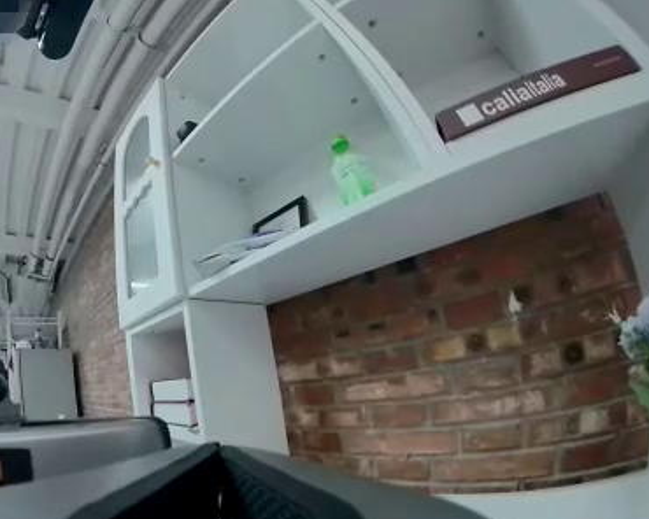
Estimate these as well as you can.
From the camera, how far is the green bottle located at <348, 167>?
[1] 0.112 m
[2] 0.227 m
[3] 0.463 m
3
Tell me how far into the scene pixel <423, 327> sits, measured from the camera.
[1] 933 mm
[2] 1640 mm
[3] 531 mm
3
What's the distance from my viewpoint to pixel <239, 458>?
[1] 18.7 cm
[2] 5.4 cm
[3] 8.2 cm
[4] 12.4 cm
3
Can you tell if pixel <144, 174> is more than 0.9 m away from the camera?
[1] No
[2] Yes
1
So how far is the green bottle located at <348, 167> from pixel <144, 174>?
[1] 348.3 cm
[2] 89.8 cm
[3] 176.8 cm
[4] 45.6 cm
4
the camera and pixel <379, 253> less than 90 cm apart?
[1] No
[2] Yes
2
